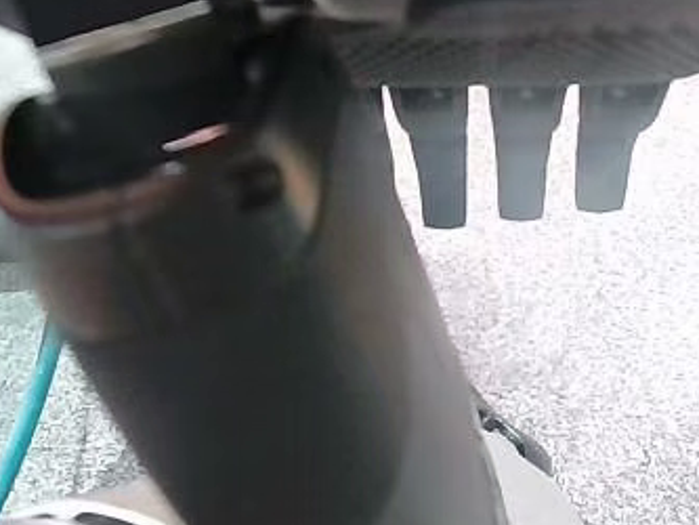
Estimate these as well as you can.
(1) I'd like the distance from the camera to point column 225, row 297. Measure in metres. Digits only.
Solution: 0.064
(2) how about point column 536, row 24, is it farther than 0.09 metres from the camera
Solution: nope
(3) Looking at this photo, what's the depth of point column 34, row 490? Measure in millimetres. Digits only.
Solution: 622
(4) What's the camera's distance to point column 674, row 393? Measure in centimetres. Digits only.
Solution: 51.6
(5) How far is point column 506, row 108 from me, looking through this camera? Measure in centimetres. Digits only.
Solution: 9.4
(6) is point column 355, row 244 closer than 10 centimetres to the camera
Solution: yep
